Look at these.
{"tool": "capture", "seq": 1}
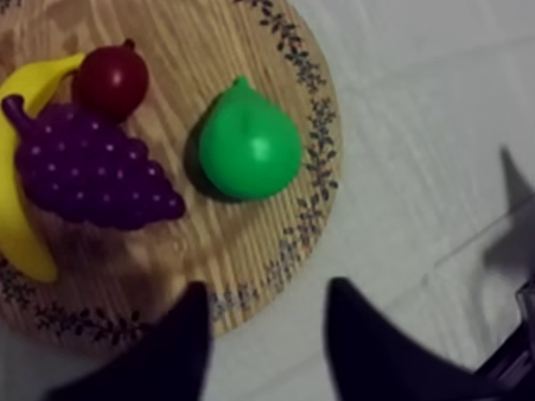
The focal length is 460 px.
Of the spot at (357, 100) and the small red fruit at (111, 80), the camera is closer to the small red fruit at (111, 80).
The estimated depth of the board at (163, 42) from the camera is 33.5 cm.
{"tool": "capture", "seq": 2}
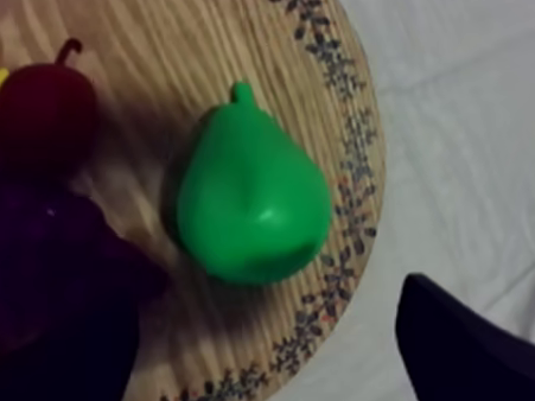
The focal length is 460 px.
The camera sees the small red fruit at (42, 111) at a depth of 16.9 cm.
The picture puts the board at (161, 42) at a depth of 22.7 cm.
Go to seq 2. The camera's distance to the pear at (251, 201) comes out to 18.2 cm.
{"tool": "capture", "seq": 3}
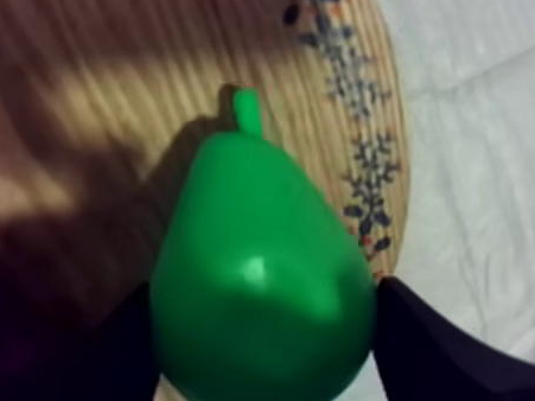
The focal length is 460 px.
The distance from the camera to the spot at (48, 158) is 14.8 cm.
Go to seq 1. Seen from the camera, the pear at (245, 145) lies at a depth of 28.5 cm.
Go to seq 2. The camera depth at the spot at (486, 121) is 30.2 cm.
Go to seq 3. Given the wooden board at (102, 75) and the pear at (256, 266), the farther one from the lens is the wooden board.
